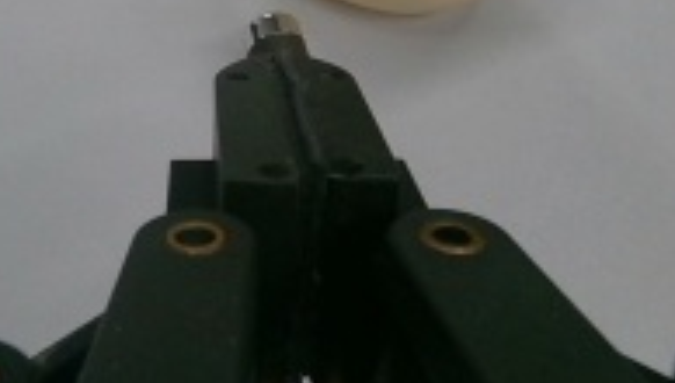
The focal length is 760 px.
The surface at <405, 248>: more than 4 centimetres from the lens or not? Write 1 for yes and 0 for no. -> 1
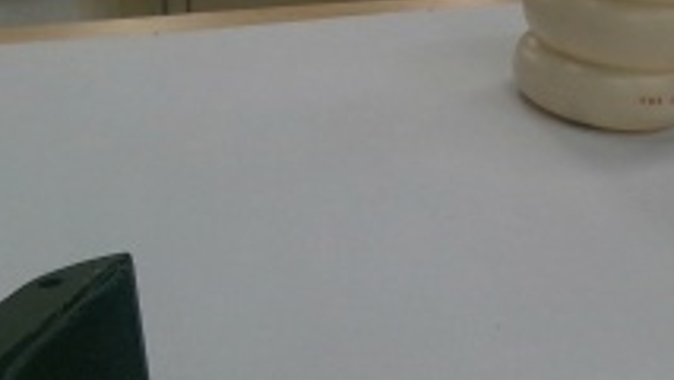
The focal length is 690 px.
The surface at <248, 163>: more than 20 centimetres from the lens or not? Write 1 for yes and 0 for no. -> 1
